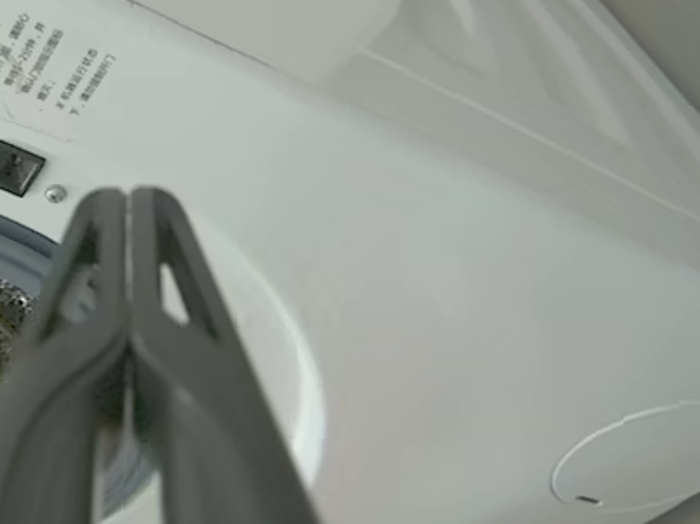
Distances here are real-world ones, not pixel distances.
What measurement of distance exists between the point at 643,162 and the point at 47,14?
1.138 ft

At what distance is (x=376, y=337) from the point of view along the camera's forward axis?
423 mm

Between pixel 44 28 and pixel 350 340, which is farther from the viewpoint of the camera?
pixel 350 340

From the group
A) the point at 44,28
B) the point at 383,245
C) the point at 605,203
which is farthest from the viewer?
the point at 605,203

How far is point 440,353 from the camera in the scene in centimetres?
44.0

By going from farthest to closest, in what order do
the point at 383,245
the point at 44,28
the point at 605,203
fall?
the point at 605,203 → the point at 383,245 → the point at 44,28

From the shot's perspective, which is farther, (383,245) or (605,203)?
(605,203)

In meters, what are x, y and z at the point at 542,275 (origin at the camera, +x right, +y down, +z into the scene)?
(0.081, 0.004, 0.414)

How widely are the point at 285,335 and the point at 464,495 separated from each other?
0.590ft

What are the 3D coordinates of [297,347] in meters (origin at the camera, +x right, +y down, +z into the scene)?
(-0.026, 0.040, 0.424)

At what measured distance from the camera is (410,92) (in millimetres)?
375

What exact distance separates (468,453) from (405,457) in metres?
0.03

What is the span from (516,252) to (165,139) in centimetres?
16.4

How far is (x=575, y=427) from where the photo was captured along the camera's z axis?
508 millimetres

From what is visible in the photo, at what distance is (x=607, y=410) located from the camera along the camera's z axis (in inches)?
19.70

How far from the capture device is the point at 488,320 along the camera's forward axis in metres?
0.43

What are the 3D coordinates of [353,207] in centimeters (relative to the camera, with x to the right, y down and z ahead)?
(0.0, -2.3, 36.1)

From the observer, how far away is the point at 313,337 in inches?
16.33

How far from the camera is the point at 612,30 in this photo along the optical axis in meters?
0.76

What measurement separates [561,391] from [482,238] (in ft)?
0.42

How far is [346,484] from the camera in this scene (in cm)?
51.0

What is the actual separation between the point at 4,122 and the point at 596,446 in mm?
369
